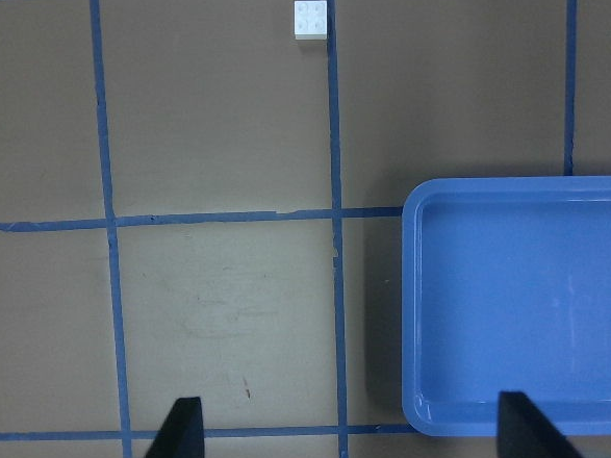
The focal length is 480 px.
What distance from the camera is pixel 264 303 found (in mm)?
519

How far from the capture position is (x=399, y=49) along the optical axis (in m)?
0.493

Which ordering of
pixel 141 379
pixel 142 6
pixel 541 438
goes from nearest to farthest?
1. pixel 541 438
2. pixel 142 6
3. pixel 141 379

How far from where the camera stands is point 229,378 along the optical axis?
52.7 cm

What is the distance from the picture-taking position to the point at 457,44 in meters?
0.491

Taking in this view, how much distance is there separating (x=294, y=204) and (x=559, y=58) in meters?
0.308

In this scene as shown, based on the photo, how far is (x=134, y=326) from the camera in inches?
20.69

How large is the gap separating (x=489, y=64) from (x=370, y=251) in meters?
0.227

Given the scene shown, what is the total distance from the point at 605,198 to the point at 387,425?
0.332 m

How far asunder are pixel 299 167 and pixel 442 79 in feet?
0.564

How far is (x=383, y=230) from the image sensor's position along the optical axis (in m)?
0.509

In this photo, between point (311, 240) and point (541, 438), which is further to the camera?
point (311, 240)

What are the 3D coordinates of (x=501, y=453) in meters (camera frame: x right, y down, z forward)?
(0.058, 0.067, 0.142)

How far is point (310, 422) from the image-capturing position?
529 mm

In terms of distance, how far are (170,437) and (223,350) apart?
16.39 inches

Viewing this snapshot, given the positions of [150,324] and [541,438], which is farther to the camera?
[150,324]

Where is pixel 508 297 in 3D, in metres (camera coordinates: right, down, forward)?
(0.215, 0.072, 0.510)

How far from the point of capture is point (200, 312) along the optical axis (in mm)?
522

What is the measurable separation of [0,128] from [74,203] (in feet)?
0.358

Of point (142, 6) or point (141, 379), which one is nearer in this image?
point (142, 6)

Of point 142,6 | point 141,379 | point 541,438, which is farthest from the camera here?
point 141,379

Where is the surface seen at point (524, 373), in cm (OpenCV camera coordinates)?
(23.5, 15.5, 51.6)

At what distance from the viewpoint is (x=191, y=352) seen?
526 millimetres
